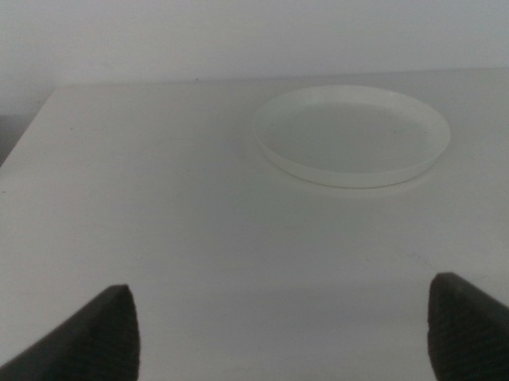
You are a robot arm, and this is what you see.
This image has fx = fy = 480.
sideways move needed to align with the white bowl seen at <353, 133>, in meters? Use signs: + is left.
-0.08
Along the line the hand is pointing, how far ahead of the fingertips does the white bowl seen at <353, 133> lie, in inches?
15
